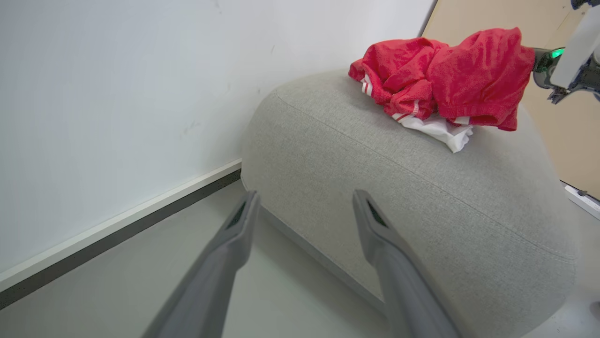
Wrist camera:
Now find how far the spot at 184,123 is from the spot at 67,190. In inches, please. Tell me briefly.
Measured point to point, the spot at 67,190 and the spot at 184,123 are 8.4 in apart.
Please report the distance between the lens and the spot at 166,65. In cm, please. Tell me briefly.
The spot at 166,65 has a depth from the camera of 35.9 cm.
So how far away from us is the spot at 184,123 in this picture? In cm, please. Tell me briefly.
From where the picture was taken, the spot at 184,123 is about 44.2 cm away.
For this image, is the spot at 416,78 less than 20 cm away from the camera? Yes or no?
no
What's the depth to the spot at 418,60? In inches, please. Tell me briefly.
From the lens, the spot at 418,60 is about 12.6 in away.
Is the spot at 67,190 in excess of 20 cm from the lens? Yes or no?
yes
